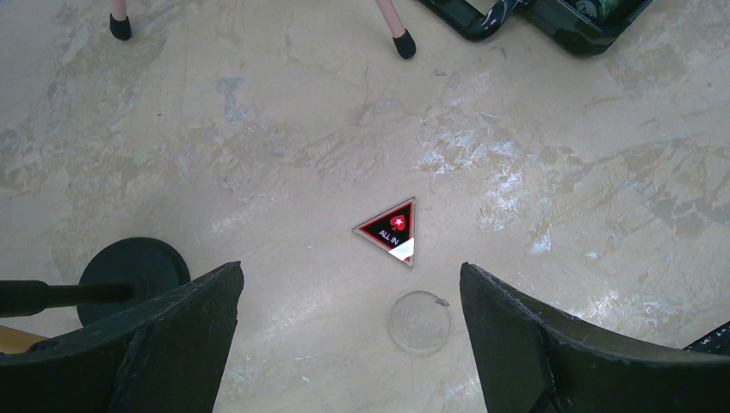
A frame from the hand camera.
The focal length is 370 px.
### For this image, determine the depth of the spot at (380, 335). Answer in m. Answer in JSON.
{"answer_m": 0.349}

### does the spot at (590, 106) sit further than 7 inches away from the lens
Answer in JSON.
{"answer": true}

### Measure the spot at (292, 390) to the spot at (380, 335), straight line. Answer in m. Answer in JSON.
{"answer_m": 0.096}

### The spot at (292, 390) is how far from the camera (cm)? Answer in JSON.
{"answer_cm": 34.4}

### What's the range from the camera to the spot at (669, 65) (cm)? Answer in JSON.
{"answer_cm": 38.0}

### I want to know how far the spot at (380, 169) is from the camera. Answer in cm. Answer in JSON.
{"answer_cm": 37.8}

